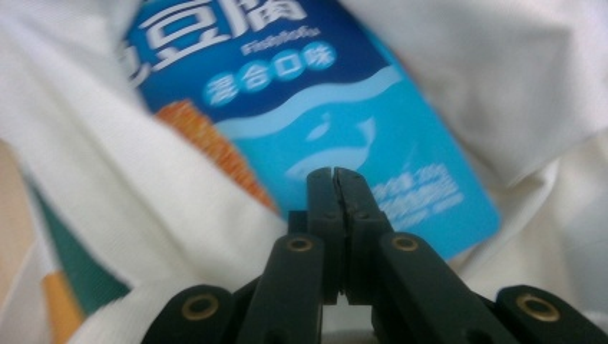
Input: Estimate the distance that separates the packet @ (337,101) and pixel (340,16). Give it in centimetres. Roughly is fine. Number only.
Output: 5
